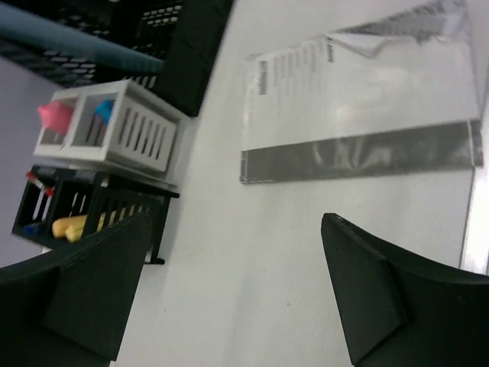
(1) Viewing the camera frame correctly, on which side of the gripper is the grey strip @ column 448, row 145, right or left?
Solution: right
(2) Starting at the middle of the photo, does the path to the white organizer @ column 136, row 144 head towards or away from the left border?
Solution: towards
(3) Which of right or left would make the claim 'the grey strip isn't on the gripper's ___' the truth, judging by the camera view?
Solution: left
